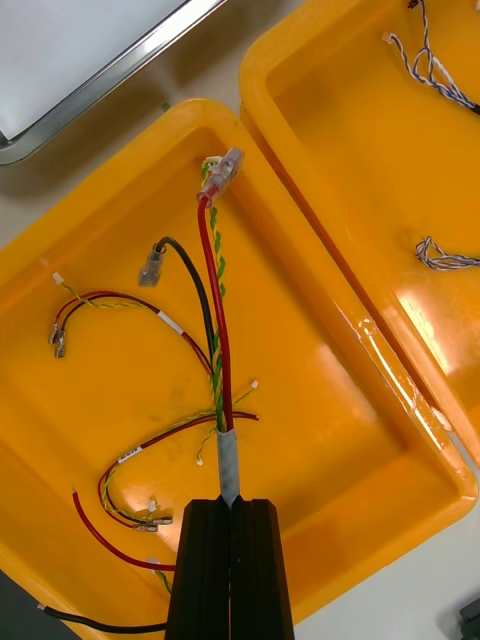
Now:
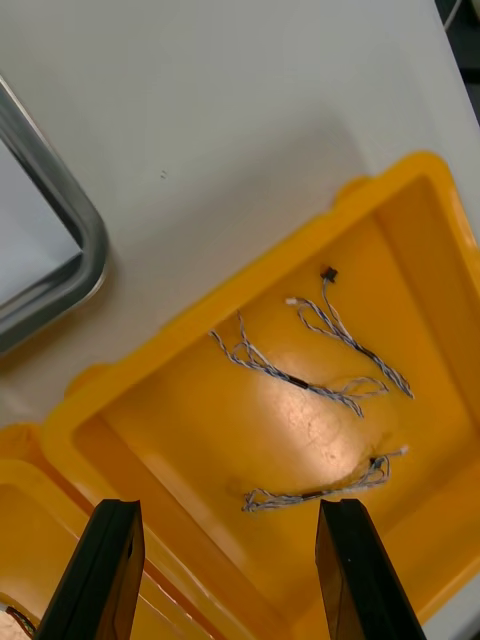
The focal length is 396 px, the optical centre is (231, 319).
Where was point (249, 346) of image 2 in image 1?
[432, 58]
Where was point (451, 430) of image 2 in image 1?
out of view
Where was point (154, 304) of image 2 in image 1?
hidden
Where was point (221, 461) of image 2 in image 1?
[393, 203]
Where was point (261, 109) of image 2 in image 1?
out of view
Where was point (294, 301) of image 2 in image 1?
out of view
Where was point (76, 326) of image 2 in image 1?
[250, 28]
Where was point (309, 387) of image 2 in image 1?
out of view
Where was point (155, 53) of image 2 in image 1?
out of view
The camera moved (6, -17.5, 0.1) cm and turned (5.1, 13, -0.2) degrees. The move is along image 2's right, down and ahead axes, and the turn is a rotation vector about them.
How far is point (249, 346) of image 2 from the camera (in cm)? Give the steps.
In image 1: (432, 58)
Lens distortion: too large to triangulate
Depth by eye ≈ 30.8 cm
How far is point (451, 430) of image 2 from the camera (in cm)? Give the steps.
In image 1: out of view, so can't triangulate
Depth by eye ≈ 39.1 cm
